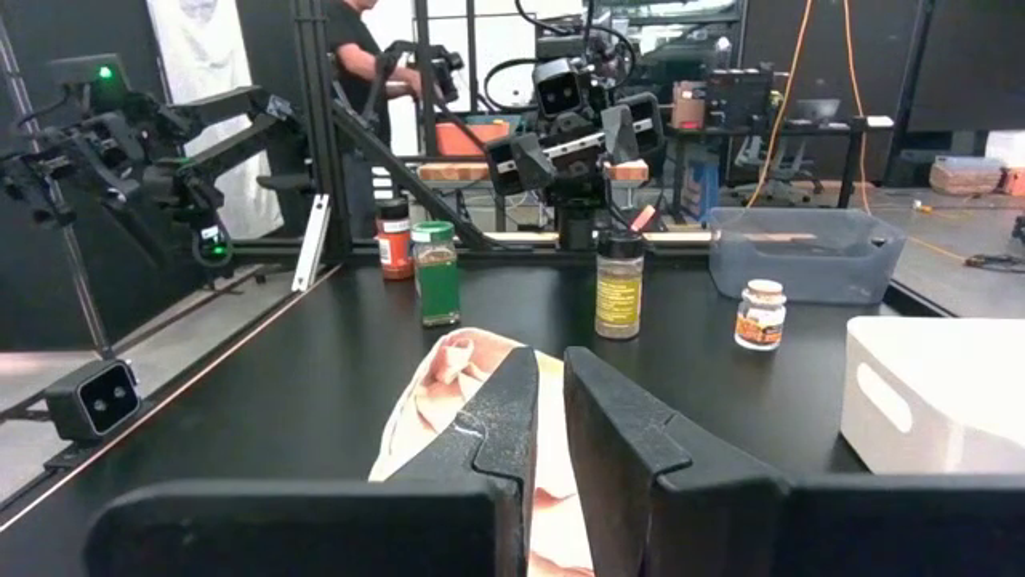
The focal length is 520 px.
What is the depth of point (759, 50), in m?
3.847
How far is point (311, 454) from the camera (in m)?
0.372
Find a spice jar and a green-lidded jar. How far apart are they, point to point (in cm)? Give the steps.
Spice jar: at (620, 246), depth ≈ 50.3 cm
Green-lidded jar: at (436, 231), depth ≈ 54.2 cm
Gap across the image ≈ 18.4 cm
Depth gap = 54.2 − 50.3 = 3.9 cm
Straight-line distance = √(gap across the image² + depth gap²) = √(18.4² + 3.9²) = 18.8 cm
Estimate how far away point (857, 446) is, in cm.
34.7
